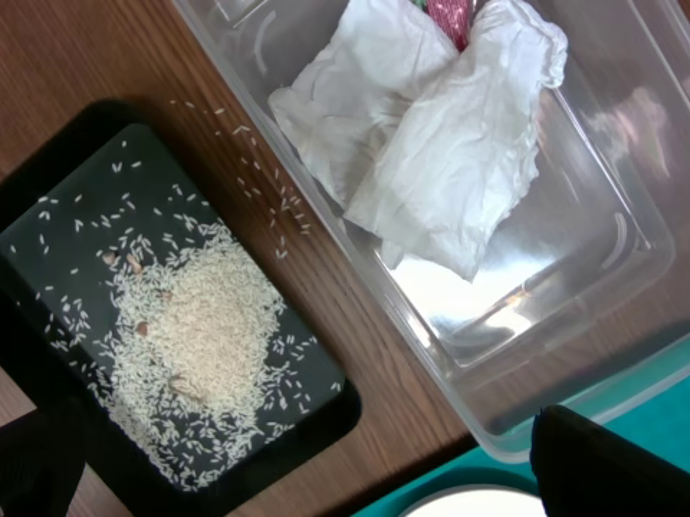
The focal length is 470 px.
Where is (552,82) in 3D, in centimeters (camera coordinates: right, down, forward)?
(12.6, -10.7, 29.2)

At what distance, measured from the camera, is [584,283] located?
0.34 metres

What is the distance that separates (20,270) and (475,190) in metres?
0.32

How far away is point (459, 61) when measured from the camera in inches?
10.79

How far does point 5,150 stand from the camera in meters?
0.32

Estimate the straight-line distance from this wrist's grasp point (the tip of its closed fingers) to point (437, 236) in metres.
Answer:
0.20

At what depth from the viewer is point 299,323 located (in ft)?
1.12

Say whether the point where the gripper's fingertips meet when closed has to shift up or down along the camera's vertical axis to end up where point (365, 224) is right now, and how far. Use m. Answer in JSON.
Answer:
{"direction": "up", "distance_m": 0.054}

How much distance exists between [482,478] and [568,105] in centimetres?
28.1

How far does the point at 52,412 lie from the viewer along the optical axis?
8.1 centimetres

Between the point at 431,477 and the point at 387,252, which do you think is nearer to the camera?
the point at 387,252

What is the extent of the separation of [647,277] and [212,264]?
311 millimetres

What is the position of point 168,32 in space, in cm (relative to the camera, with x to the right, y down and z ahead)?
(-12.0, -15.5, 31.0)

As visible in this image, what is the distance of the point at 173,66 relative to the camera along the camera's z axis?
31.4 centimetres

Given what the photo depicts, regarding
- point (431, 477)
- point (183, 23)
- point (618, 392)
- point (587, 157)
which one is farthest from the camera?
point (431, 477)

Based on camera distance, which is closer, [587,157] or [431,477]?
[587,157]

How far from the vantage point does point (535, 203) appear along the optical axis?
0.34 m

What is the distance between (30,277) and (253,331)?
170 mm

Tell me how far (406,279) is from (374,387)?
87 millimetres

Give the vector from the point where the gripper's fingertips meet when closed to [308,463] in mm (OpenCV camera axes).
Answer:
(-21, 127, 269)

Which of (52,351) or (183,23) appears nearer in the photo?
(183,23)

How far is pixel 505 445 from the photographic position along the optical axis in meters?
0.26

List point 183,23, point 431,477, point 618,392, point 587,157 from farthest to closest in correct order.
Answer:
point 431,477 → point 587,157 → point 183,23 → point 618,392

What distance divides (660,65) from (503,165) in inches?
3.38

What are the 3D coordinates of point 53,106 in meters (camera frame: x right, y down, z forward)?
(-0.206, -0.107, 0.314)

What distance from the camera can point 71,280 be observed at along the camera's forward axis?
1.085 feet

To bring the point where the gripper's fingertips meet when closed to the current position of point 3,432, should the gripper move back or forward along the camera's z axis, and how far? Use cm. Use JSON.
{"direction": "back", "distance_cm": 2.4}
